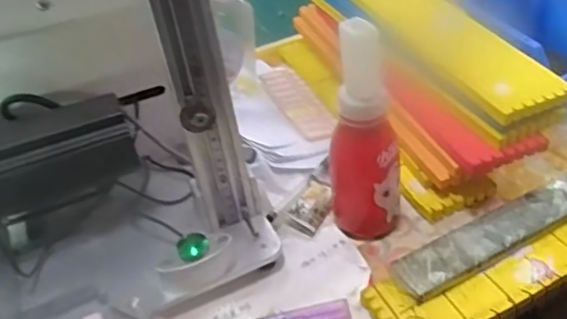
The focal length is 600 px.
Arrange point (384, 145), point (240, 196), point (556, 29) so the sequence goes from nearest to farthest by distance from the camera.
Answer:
point (384, 145) < point (240, 196) < point (556, 29)

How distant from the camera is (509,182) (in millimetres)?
557

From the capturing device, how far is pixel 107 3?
1.621 feet

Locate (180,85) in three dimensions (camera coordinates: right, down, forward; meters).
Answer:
(-0.072, -0.053, 0.440)

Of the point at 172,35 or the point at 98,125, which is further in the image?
the point at 98,125

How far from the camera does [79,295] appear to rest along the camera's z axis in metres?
0.498

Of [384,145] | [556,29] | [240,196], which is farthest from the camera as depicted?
[556,29]

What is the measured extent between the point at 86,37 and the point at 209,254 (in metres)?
0.206

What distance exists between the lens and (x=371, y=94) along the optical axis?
1.461 feet

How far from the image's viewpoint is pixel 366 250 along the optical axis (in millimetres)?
512

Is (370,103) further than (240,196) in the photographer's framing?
No

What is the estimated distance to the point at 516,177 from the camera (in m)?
0.559

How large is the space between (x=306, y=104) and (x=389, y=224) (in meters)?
0.224

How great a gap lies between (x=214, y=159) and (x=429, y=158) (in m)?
0.186

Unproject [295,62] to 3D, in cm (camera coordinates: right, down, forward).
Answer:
(1.6, -12.6, 78.2)

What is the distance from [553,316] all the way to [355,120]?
1.169 ft

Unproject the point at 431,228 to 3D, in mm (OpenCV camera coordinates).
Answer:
(131, 61, 522)

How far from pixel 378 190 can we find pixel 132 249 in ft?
0.698

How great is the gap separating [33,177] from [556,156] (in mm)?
467

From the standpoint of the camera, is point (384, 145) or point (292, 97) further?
point (292, 97)

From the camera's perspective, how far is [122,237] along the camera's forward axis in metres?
0.548

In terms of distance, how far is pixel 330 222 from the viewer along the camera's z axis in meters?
0.539

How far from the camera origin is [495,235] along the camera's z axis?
477 mm
